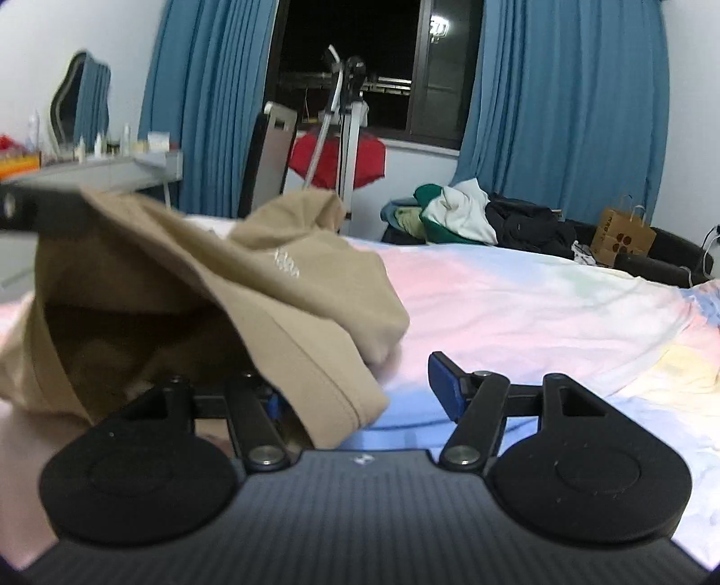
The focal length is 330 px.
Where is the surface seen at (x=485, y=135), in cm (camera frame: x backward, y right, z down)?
(-149.4, 60.7, -73.6)

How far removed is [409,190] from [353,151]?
2.243ft

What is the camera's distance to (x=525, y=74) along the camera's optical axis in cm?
134.5

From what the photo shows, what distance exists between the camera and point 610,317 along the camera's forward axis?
1.424 ft

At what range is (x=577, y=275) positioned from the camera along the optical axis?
0.574m

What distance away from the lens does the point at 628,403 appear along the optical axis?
25.5cm

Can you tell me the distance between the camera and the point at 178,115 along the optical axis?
163.0 cm

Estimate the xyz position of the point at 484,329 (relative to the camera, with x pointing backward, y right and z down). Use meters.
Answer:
(-0.366, 0.137, 0.055)

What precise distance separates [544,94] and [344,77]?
113.2 centimetres

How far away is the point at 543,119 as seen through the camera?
1.458 m

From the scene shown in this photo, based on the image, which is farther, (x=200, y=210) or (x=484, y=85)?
(x=200, y=210)

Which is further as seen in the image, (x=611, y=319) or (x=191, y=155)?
(x=191, y=155)

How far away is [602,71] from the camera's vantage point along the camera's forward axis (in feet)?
4.095

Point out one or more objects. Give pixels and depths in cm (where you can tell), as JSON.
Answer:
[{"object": "sheet", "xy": [518, 306], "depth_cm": 43.1}, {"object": "tan garment", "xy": [233, 310]}]

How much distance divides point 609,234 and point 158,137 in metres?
2.575

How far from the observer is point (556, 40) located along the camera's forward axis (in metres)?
1.231

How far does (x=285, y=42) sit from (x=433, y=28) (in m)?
0.959

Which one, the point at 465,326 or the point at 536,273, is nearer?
the point at 465,326
